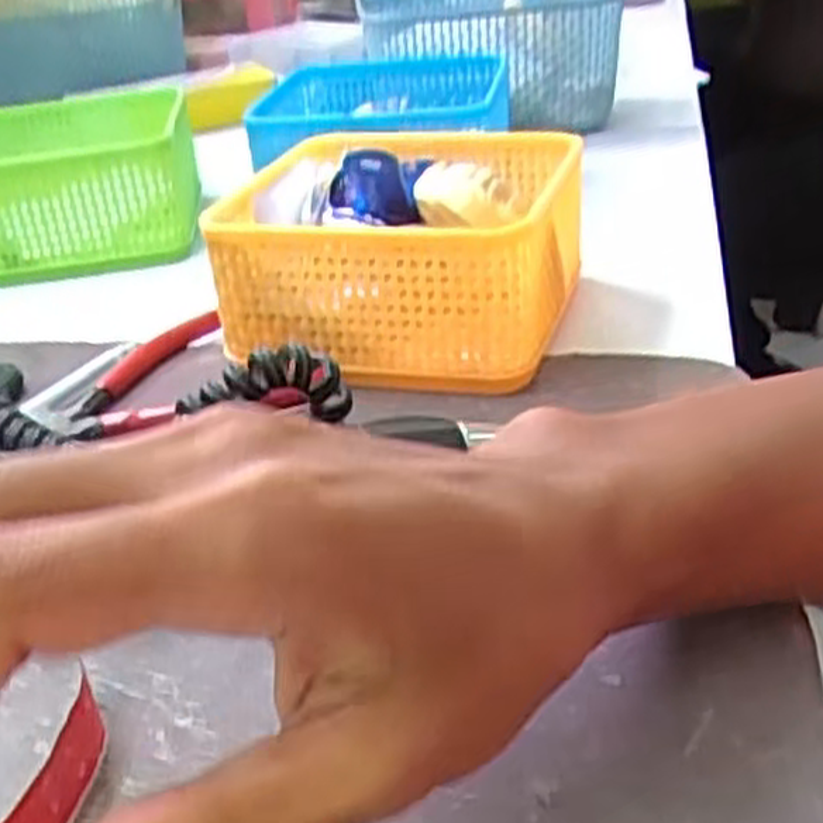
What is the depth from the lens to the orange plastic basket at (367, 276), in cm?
45.7
